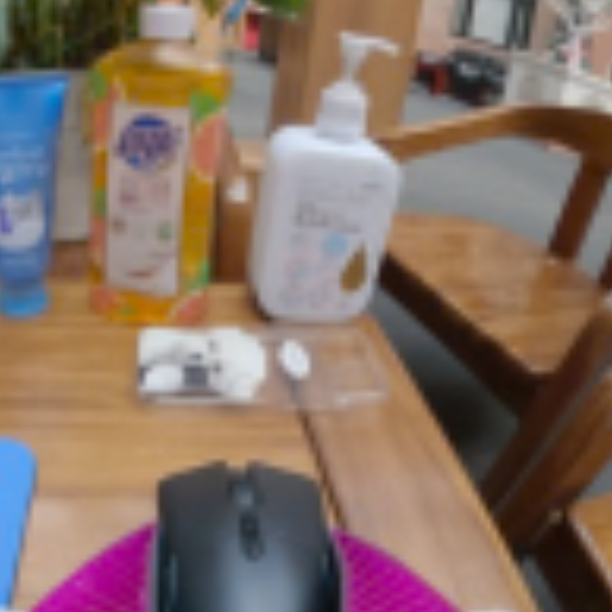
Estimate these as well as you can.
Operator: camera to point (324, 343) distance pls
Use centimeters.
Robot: 37.3
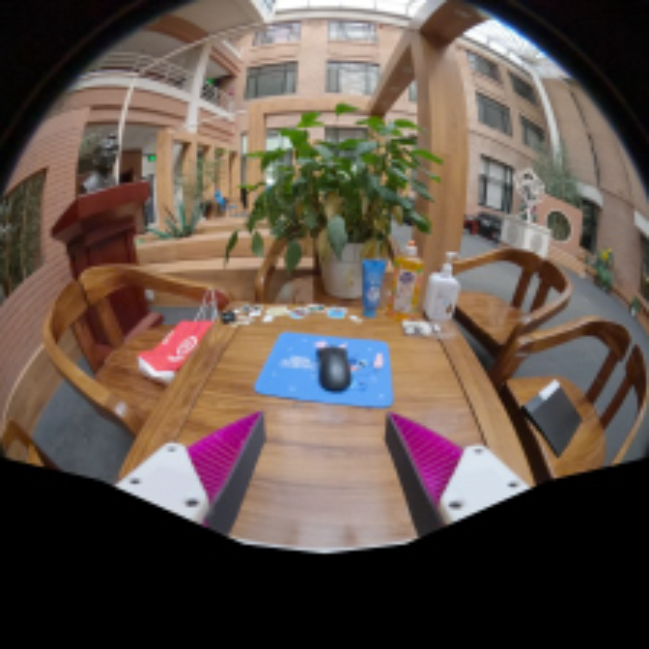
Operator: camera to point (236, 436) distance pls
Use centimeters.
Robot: 12.5
